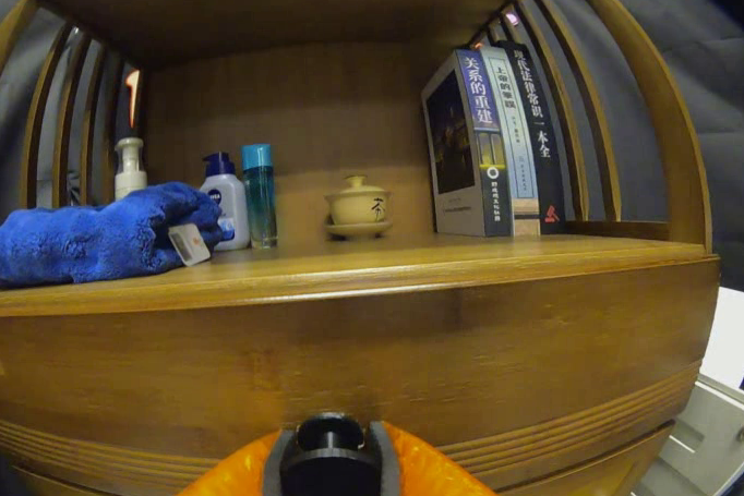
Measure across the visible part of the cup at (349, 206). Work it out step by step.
Real span ≈ 7.5 cm
Edge pixels: (328, 206), (390, 206)
Apparent span = 390 - 328 = 62 px
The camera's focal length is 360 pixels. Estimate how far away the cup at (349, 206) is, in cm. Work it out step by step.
Distance = focal length · real span / apparent span = 360 · 7.5 / 62 = 43.5 cm
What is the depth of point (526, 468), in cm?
15.3
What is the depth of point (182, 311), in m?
0.139
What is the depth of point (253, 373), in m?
0.143
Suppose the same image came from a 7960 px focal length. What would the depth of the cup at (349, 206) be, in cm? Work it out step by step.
Distance = focal length · real span / apparent span = 7960 · 7.5 / 62 = 962.9 cm
